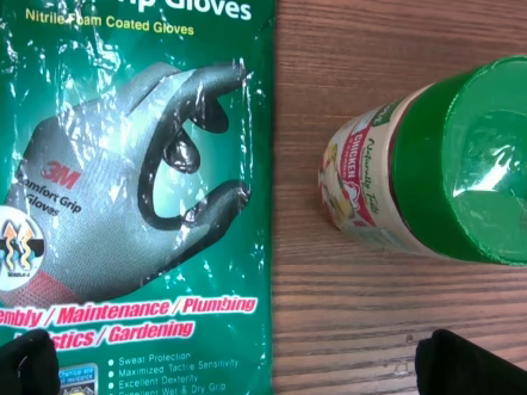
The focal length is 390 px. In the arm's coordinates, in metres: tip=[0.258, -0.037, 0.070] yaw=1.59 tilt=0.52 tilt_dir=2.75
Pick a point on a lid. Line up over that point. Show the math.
Lid: at (500, 154)
Where the gripper would land: (203, 294)
Offset right in the picture ~ 0.082 m
Offset up in the picture ~ 0.052 m
Picture right, in the arm's axes = (cos(yaw), sin(yaw)) = (cos(1.59), sin(1.59)) = (-0.019, 1.000)
Picture up, in the arm's axes = (-sin(yaw), cos(yaw)) = (-1.000, -0.019)
Move = offset right * picture right + offset up * picture up = 0.082 * (-0.019, 1.000) + 0.052 * (-1.000, -0.019) = (-0.054, 0.081) m
Target = tip + move = (0.258, -0.037) + (-0.054, 0.081) = (0.204, 0.044) m
Distance to move = sqrt((-0.054)**2 + 0.081**2) = 0.097 m
Lined up before the move (within 0.02 m)? 0.097 >= 0.02, so no
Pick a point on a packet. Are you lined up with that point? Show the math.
Packet: at (107, 92)
Where the gripper would land: (203, 294)
Offset right in the picture ~ -0.039 m
Offset up in the picture ~ 0.082 m
Picture right, in the arm's axes = (cos(yaw), sin(yaw)) = (cos(1.59), sin(1.59)) = (-0.019, 1.000)
Picture up, in the arm's axes = (-sin(yaw), cos(yaw)) = (-1.000, -0.019)
Move = offset right * picture right + offset up * picture up = -0.039 * (-0.019, 1.000) + 0.082 * (-1.000, -0.019) = (-0.081, -0.041) m
Target = tip + move = (0.258, -0.037) + (-0.081, -0.041) = (0.177, -0.078) m
Distance to move = sqrt((-0.081)**2 + (-0.041)**2) = 0.091 m
Lined up (within 0.02 m)? 0.091 >= 0.02, so no
